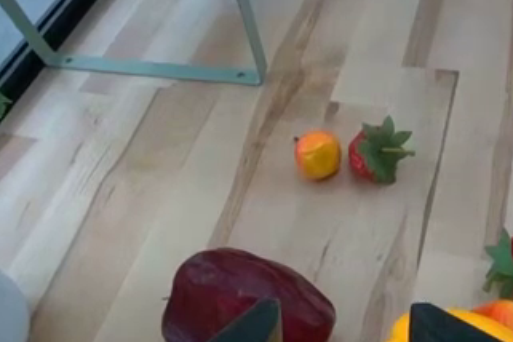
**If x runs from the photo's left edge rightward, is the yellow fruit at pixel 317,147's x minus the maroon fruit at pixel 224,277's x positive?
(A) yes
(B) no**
A

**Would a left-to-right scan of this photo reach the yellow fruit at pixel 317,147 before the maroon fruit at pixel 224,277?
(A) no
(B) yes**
A

